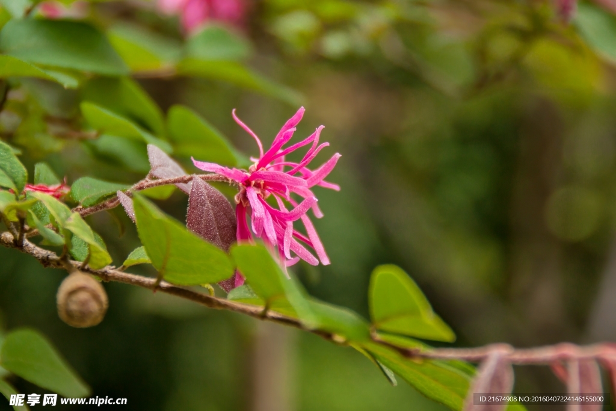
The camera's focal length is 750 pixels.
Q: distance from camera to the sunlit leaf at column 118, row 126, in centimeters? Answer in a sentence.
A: From the viewpoint of this photo, the sunlit leaf at column 118, row 126 is 17.3 cm away.
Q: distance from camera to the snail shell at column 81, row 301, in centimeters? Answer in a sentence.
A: From the viewpoint of this photo, the snail shell at column 81, row 301 is 11.7 cm away.
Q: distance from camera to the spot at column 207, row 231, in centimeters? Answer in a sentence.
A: From the viewpoint of this photo, the spot at column 207, row 231 is 13.4 cm away.
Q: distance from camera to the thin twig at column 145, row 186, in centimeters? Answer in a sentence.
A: From the viewpoint of this photo, the thin twig at column 145, row 186 is 13.9 cm away.
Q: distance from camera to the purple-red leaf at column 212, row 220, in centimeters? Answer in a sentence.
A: From the viewpoint of this photo, the purple-red leaf at column 212, row 220 is 13.4 cm away.
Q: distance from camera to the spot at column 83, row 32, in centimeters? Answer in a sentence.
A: From the viewpoint of this photo, the spot at column 83, row 32 is 17.8 cm away.
